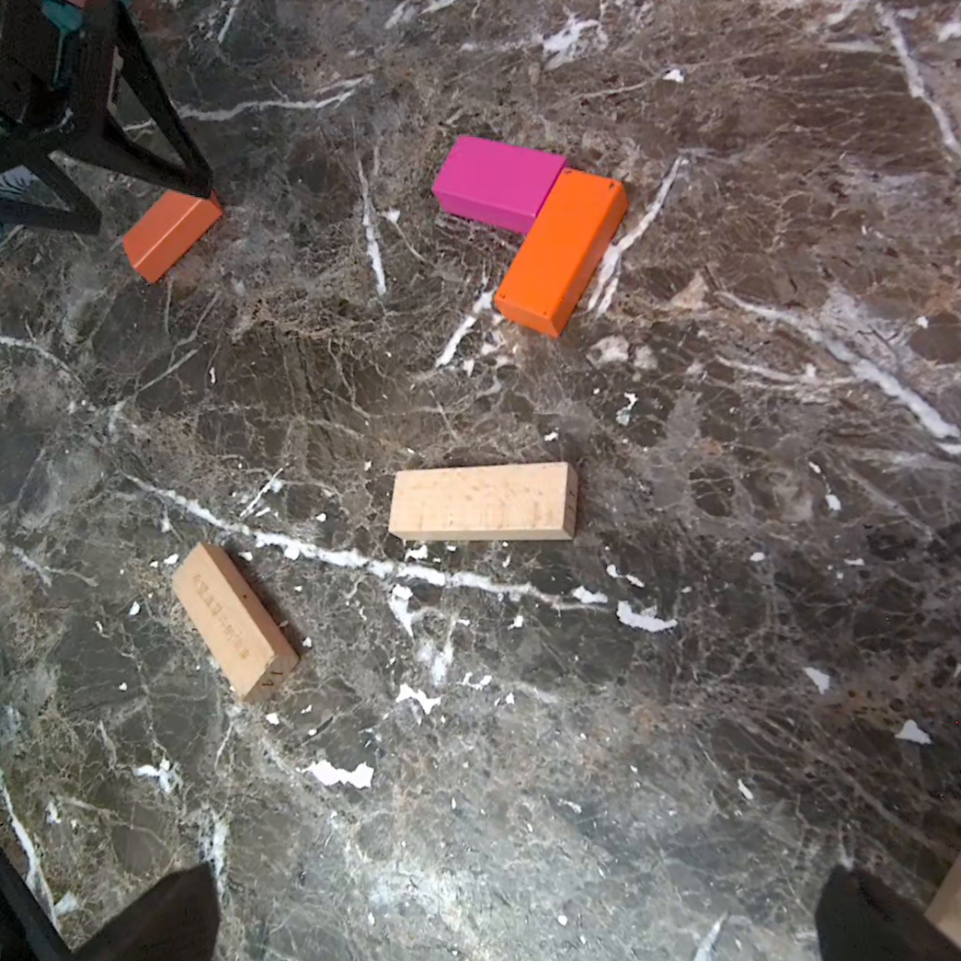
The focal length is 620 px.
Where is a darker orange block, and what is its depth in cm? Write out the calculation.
Location: (584, 208)
Edge pixels: (523, 325), (600, 178)
Size in the image = √((600 - 523)² + (325 - 178)²) = 166 px
Actual size ≈ 6.4 cm
Distance = focal length × actual size / size in the image = 620 × 6.4 / 166 = 23.9 cm
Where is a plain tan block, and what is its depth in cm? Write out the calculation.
Location: (240, 634)
Edge pixels: (203, 639), (259, 601)
Size in the image = √((259 - 203)² + (639 - 601)²) = 68 px
Actual size ≈ 3.0 cm
Distance = focal length × actual size / size in the image = 620 × 3.0 / 68 = 27.4 cm
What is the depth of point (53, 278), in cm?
42.3
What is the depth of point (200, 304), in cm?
35.6
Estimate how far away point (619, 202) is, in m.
0.254
